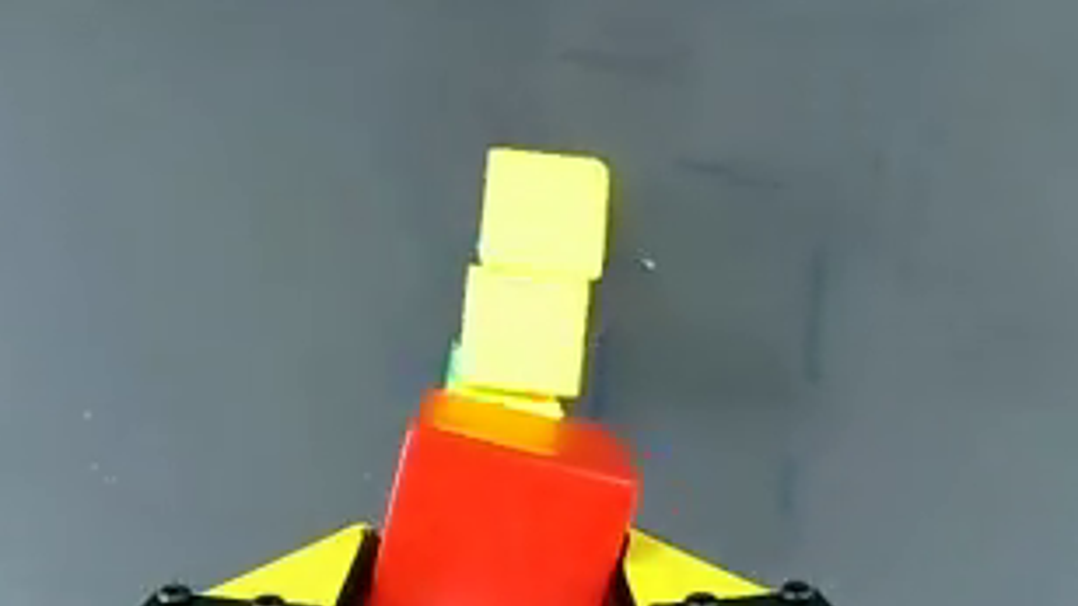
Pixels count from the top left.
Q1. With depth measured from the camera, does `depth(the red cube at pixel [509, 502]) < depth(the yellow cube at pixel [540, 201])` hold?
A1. yes

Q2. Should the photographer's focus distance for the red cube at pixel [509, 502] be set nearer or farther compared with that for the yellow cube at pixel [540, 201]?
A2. nearer

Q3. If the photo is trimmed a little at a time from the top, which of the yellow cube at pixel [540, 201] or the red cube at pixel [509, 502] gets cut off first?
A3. the yellow cube

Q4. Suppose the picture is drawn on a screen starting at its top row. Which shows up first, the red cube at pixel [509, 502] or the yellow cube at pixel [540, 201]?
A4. the yellow cube

